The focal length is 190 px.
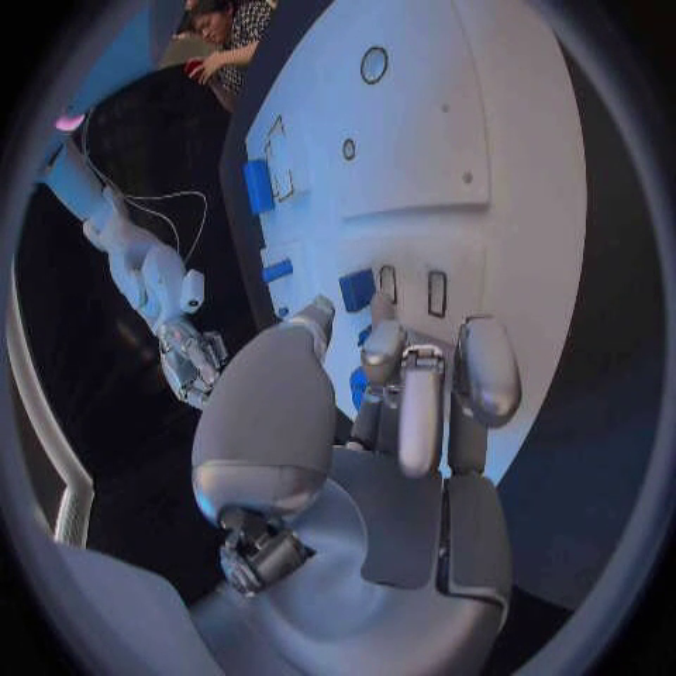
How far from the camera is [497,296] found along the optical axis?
0.261 feet

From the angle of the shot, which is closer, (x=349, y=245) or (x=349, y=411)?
(x=349, y=245)

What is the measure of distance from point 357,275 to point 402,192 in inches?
2.13

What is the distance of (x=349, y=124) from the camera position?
99 mm

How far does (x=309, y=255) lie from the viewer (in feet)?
0.654

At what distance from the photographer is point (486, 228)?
7.3 cm

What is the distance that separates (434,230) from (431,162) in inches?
1.20

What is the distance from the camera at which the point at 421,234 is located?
101 millimetres

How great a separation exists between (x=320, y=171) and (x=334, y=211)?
3.3cm

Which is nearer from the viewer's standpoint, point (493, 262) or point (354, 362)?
point (493, 262)

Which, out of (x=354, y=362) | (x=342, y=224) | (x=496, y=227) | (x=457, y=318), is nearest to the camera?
(x=496, y=227)

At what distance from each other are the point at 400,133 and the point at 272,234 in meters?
0.232

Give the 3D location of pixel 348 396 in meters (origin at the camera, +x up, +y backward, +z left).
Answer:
(-0.064, -0.261, -0.011)

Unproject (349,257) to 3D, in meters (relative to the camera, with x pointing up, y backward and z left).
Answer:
(0.054, -0.153, -0.008)

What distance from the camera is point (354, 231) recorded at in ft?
0.464

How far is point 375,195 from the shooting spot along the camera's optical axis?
109mm

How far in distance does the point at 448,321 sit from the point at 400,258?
4.4 cm

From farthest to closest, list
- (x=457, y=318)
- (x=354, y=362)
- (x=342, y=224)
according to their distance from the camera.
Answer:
(x=354, y=362), (x=342, y=224), (x=457, y=318)

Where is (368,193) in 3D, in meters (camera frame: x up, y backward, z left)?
(0.077, -0.112, -0.019)

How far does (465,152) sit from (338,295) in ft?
0.474

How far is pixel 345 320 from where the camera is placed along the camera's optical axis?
0.200m

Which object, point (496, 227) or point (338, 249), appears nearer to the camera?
point (496, 227)

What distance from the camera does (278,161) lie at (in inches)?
6.27
